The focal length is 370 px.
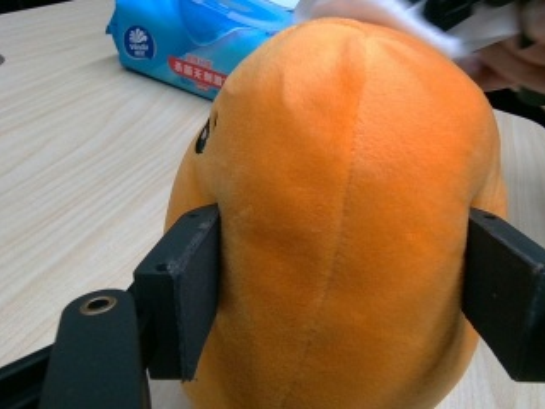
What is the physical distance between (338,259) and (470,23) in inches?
4.33

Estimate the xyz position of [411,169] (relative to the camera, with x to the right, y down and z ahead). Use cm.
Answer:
(2.8, -0.7, 7.2)

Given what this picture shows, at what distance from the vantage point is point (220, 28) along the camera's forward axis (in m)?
0.295

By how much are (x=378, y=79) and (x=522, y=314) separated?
5.3 cm

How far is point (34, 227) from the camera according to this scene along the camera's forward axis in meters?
0.207

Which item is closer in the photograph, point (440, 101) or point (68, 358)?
point (68, 358)

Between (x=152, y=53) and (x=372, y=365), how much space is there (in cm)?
32.8

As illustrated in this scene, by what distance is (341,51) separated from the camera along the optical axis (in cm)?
7.7

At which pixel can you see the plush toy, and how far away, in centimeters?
[343, 212], 7.1 centimeters

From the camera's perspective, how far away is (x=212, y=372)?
0.086 m

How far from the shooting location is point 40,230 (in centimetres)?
20.5

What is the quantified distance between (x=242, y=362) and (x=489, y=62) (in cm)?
19.8

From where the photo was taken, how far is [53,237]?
0.203 metres

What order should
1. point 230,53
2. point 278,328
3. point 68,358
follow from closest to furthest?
1. point 68,358
2. point 278,328
3. point 230,53

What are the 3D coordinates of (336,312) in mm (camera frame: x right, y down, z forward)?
(13, 21, 72)

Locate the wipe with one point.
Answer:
(402, 17)

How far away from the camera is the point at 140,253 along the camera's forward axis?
0.657 ft

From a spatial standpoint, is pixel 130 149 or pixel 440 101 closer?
pixel 440 101

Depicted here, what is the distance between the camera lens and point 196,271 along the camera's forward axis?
0.242 feet
